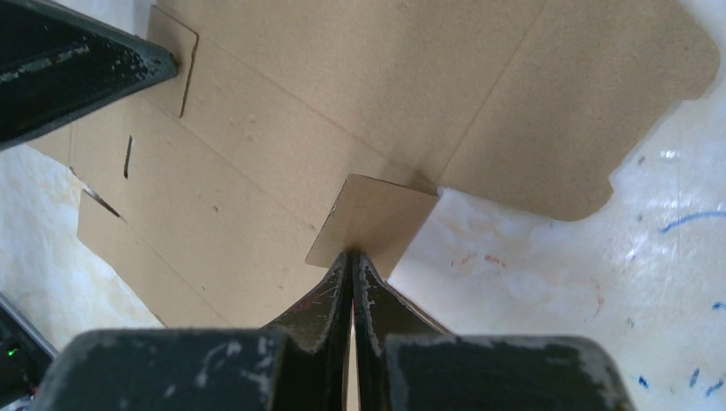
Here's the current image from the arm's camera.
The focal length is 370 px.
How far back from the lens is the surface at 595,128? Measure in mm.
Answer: 114 millimeters
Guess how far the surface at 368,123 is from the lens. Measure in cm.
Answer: 14.9 centimeters
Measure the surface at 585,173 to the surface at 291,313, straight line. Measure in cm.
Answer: 10.0 centimeters
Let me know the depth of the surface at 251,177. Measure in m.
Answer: 0.187 meters
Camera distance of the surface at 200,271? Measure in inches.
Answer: 9.0 inches
